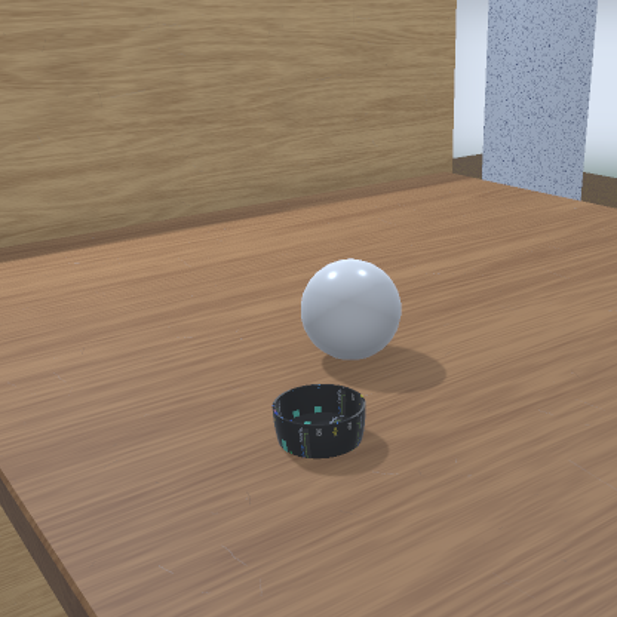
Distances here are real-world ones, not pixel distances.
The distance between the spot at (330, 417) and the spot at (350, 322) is 7.3cm.
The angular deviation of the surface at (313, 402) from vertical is 6°.
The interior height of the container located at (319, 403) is 1.7cm.
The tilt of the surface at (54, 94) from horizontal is 90°.
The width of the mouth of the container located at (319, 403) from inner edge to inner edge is 4.8cm.
